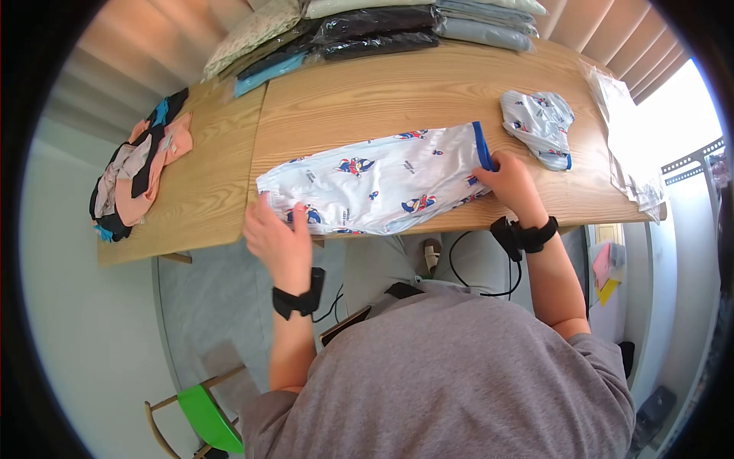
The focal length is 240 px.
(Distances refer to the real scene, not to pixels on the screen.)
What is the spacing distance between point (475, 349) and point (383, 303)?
294 mm

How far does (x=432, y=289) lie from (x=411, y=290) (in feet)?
0.13

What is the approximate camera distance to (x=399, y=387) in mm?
169

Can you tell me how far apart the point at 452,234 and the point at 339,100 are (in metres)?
0.43

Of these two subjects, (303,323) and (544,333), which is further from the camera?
(303,323)

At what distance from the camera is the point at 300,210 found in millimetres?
330

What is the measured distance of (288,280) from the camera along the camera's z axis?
29.8cm

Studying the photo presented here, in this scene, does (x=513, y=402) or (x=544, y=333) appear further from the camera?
(x=544, y=333)

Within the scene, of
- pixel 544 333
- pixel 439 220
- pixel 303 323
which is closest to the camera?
pixel 544 333

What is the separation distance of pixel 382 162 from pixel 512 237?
231 millimetres

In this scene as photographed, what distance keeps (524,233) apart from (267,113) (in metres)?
0.53

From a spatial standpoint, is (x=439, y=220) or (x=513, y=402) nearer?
(x=513, y=402)

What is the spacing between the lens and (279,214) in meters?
0.34

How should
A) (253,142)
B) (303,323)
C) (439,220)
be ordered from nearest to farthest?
(303,323) → (439,220) → (253,142)

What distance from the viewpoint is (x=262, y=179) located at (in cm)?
34.6

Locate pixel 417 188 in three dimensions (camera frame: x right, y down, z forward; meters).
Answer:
(0.058, -0.076, 0.350)

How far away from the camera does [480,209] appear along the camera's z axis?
353 mm

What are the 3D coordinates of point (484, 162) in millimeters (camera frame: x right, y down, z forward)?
(163, -118, 327)

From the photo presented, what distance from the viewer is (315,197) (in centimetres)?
36.7

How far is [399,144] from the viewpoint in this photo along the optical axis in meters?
0.37

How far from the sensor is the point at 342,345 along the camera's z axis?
0.22 meters

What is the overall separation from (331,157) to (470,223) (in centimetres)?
25.2

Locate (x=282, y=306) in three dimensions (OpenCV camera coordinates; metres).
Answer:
(-0.132, 0.093, 0.293)
